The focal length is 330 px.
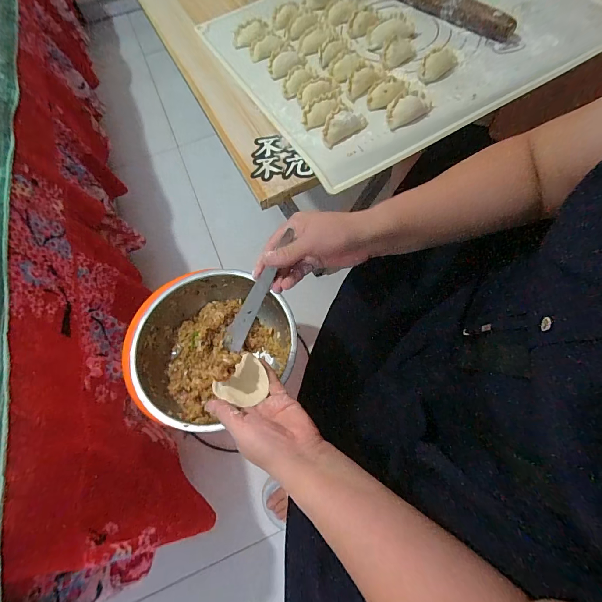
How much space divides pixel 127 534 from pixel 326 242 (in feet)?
1.561

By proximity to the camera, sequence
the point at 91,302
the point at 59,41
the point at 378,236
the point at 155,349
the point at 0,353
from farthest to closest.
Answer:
1. the point at 59,41
2. the point at 91,302
3. the point at 155,349
4. the point at 0,353
5. the point at 378,236

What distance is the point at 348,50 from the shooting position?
0.444 metres

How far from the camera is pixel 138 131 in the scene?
1.369 meters

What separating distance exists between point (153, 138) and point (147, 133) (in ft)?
0.105

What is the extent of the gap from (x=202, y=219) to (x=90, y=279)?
0.499 m

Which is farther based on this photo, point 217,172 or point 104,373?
point 217,172

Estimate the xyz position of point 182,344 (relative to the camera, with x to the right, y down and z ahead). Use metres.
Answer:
(-0.187, 0.068, 0.526)

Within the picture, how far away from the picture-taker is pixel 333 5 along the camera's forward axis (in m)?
0.487

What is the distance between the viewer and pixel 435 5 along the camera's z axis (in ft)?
1.555

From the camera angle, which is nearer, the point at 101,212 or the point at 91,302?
the point at 91,302

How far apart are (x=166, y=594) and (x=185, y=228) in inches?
36.01

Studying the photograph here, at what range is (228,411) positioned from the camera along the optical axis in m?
0.335

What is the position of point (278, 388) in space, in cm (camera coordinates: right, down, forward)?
(-2.5, 9.9, 37.3)

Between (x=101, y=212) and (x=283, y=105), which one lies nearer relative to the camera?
(x=283, y=105)

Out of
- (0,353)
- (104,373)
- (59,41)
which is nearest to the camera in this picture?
(0,353)

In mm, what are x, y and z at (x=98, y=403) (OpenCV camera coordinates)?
(-331, 167, 544)

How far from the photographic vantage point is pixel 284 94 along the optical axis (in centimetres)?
43.3

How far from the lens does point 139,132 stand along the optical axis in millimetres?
1361

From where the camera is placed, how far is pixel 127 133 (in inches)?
51.54

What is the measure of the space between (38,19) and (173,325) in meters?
1.071

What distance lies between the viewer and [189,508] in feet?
1.848

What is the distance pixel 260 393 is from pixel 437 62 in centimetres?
46.5
